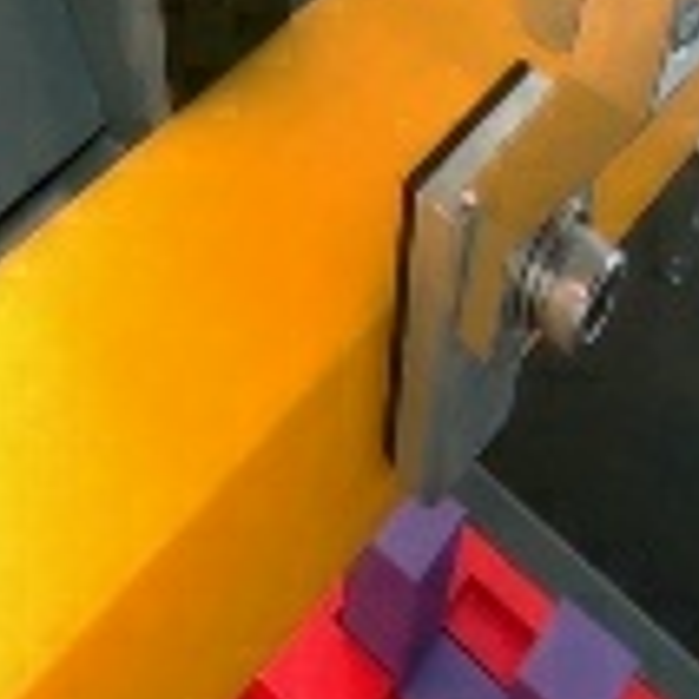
**The spot at pixel (326, 412) or the spot at pixel (524, 689), which one's closer?
A) the spot at pixel (326, 412)
B) the spot at pixel (524, 689)**
A) the spot at pixel (326, 412)

**From the camera, how far is the spot at pixel (662, 464)?
A) 72 centimeters
B) 44 centimeters**
B) 44 centimeters

**How far does the spot at pixel (550, 458) lie from the point of view of this shot?
A) 48 centimeters
B) 74 centimeters**
A) 48 centimeters

**Is the spot at pixel (23, 642) more distant from the camera than 6 centimeters?
A) No
B) Yes**
B) Yes

**Any idea how far the spot at pixel (339, 379) is from the spot at pixel (524, 689)?
A) 7 centimeters
B) 13 centimeters
C) 23 centimeters**
C) 23 centimeters

**Estimate how far the spot at pixel (23, 642) lies from the spot at pixel (550, 458) in the physical scene.
A) 40 centimeters
B) 86 centimeters
C) 27 centimeters
D) 59 centimeters**
A) 40 centimeters

**Give an estimate of the distance between the spot at pixel (662, 464) and the spot at pixel (135, 642).
A) 20 centimeters
B) 36 centimeters
C) 64 centimeters**
B) 36 centimeters

**How far into the scene is the spot at pixel (135, 642), counting from the camera?
A) 42 centimeters
B) 17 centimeters
C) 11 centimeters
D) 27 centimeters**
C) 11 centimeters

